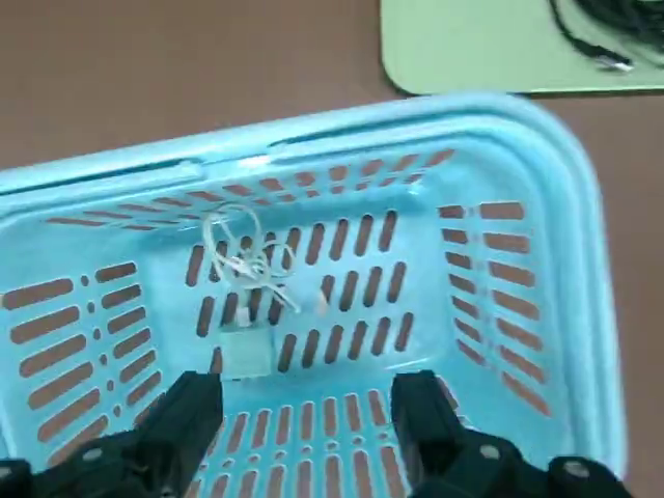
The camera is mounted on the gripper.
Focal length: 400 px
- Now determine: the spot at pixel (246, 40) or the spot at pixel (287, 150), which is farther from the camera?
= spot at pixel (246, 40)
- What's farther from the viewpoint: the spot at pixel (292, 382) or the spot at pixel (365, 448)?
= spot at pixel (292, 382)
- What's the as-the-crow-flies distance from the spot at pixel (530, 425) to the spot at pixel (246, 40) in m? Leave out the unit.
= 0.359
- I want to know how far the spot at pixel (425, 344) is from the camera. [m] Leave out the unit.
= 0.371
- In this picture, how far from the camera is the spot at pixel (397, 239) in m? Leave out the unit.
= 0.362
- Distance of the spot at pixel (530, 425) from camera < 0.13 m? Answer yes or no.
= no
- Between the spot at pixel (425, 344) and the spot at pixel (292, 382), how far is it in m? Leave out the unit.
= 0.129
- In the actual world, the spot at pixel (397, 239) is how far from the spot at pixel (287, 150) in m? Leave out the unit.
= 0.199
